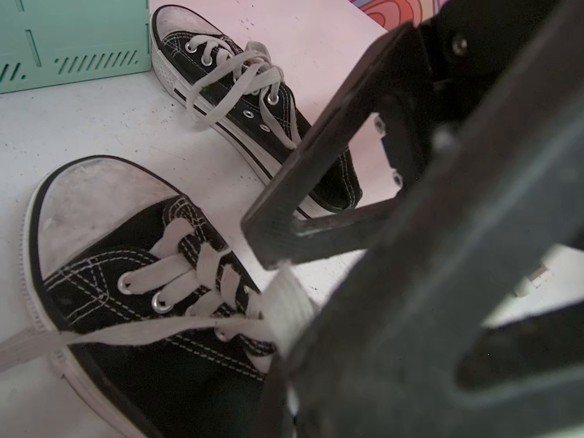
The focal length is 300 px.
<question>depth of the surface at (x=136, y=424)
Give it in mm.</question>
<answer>122 millimetres.</answer>
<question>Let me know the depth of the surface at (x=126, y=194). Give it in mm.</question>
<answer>152 millimetres.</answer>
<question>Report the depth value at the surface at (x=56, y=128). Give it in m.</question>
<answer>0.204 metres.</answer>
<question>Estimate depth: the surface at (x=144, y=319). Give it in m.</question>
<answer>0.135 metres.</answer>
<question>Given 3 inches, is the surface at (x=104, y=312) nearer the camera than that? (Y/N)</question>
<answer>N.</answer>
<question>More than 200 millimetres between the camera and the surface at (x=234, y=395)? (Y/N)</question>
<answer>N.</answer>
